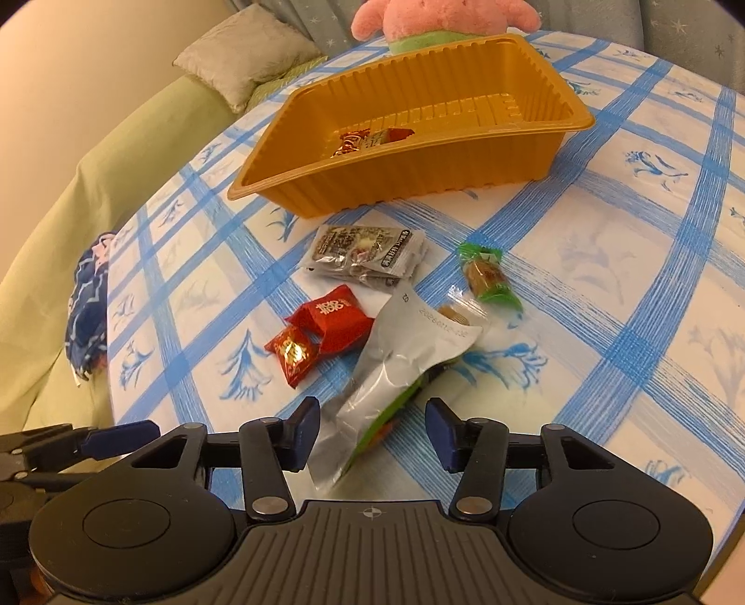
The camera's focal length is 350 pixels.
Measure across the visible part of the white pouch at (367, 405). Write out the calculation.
Physical size: about 10.9 cm
Opposite edges: (312, 480), (437, 311)
Size in pixels = sqrt((437 - 312)^2 + (480 - 311)^2) = 210 px
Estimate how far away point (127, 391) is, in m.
0.277
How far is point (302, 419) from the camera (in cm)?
11.2
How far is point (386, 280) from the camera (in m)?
0.222
